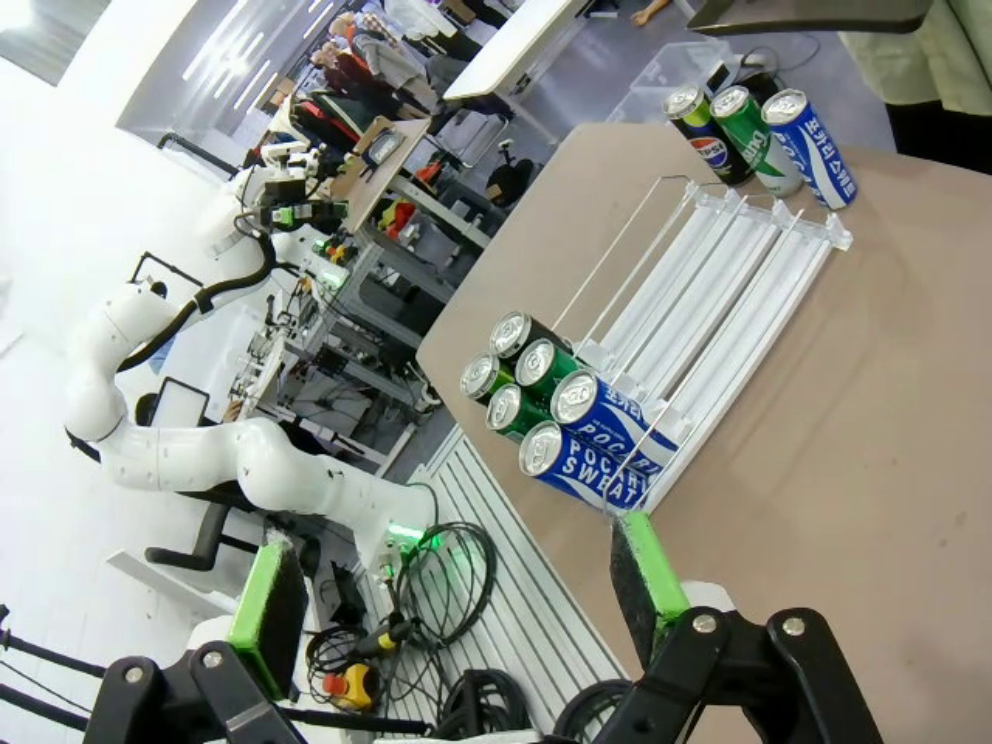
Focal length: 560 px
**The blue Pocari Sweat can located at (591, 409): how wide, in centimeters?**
Roughly 5.2 centimeters.

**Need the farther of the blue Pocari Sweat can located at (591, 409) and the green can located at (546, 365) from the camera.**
That's the green can.

